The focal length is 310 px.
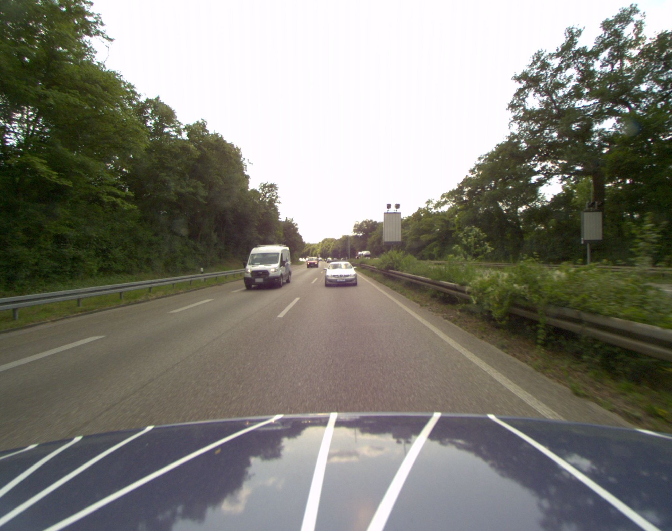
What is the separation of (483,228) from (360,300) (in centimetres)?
3389

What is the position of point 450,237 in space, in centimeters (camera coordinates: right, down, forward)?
(2115, -522, 5642)

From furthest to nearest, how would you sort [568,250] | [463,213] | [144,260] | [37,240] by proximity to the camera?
[463,213] → [568,250] → [144,260] → [37,240]

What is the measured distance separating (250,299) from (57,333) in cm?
641

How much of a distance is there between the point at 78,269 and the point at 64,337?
8.70 meters

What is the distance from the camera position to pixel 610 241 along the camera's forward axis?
22.7 metres

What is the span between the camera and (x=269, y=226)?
1912 inches

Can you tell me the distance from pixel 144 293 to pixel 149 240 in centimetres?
611

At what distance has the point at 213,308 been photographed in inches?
439

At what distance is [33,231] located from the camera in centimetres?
1187

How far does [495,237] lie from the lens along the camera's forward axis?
4459cm

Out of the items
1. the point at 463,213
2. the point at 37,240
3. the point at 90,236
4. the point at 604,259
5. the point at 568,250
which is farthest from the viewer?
the point at 463,213

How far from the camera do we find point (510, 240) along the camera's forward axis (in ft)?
120

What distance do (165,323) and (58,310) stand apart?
15.1 ft

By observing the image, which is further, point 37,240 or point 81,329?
point 37,240

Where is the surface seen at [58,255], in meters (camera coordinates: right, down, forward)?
(-12.85, -0.49, 14.06)

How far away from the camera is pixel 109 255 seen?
16490 mm

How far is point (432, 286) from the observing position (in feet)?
32.3

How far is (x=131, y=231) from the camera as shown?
65.3 feet

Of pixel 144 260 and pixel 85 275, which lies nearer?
pixel 85 275

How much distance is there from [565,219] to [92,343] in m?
33.6

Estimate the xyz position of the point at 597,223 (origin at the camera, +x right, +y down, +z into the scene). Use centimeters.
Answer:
(1883, -306, 2212)

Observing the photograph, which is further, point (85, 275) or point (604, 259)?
point (604, 259)
